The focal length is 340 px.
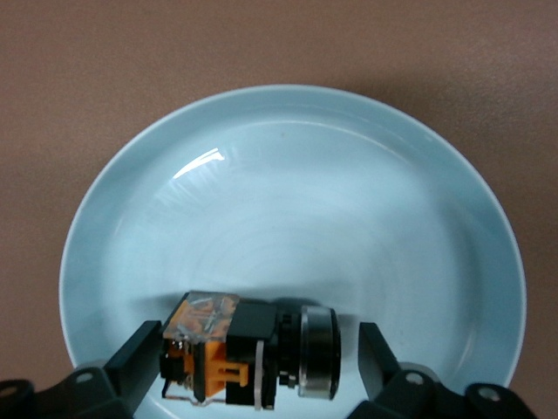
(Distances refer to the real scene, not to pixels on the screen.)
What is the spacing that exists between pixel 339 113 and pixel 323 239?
0.165ft

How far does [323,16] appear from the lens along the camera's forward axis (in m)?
0.128

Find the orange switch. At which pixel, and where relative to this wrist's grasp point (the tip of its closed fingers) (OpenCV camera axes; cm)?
[248,354], offset (-0.1, -1.2, -4.4)

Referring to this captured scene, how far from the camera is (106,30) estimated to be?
13.2cm

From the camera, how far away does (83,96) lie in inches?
5.44

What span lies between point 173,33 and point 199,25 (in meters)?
0.011

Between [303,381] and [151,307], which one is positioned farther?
[151,307]

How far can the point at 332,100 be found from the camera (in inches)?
4.67

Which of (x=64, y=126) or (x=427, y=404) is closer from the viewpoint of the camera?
(x=427, y=404)

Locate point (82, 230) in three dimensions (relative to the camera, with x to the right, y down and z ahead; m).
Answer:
(-0.080, 0.007, 0.135)

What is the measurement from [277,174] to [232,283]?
0.052 meters

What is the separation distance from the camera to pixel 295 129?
0.415 feet

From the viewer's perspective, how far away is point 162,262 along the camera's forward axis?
14.5cm

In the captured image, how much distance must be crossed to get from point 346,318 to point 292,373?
3.6 centimetres

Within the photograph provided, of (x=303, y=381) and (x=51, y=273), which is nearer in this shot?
(x=303, y=381)

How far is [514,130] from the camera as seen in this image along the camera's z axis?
5.26 inches

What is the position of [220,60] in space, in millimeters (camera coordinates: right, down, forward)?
(-24, -60, 133)

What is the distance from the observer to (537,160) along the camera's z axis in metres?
0.136
